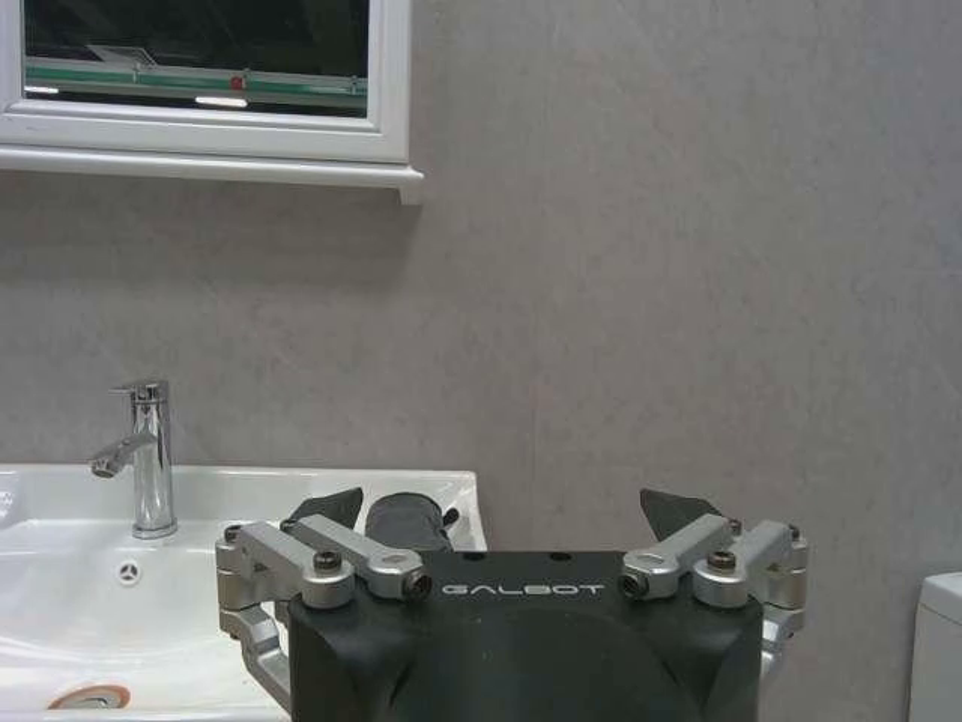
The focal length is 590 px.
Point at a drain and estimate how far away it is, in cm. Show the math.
Pixel: (105, 695)
Edge pixels: (60, 697), (130, 697)
Apparent size = 130 - 60 = 70 px
Physical size ≈ 6.8 cm
Depth = focal length * physical size / apparent size = 590 * 6.8 / 70 = 57.3 cm
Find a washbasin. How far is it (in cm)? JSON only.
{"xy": [111, 635], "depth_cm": 64.8}
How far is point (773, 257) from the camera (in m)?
0.839
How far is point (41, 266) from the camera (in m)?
0.761
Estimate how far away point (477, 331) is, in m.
0.814
